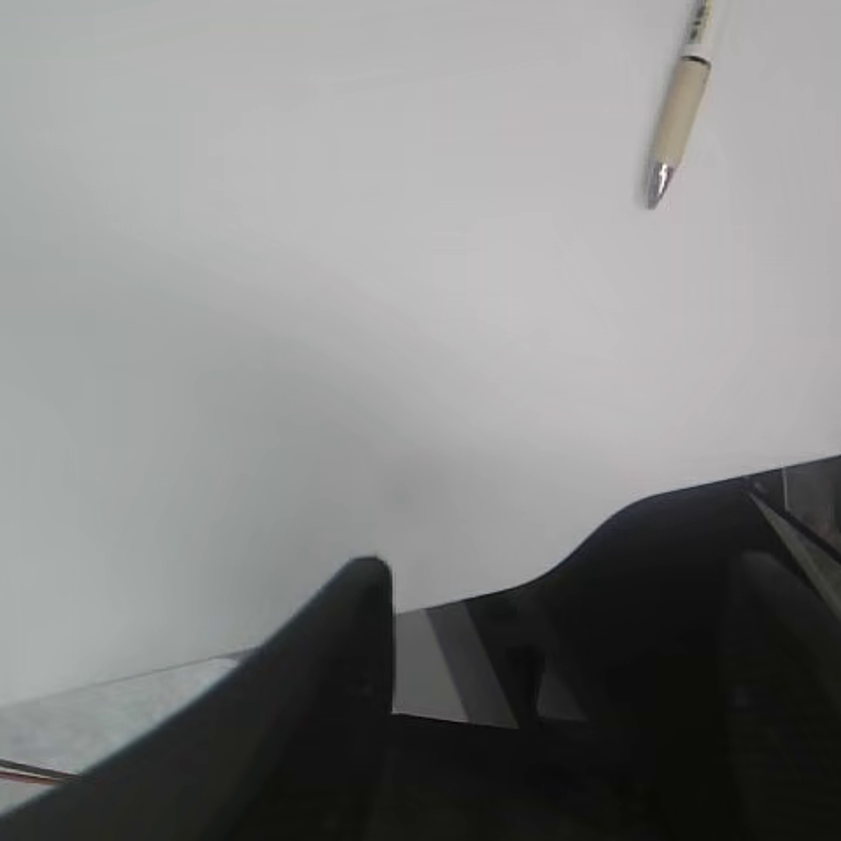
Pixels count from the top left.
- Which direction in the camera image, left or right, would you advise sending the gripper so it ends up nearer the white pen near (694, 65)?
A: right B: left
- A
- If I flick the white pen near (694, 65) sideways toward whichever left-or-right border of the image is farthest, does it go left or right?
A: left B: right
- A
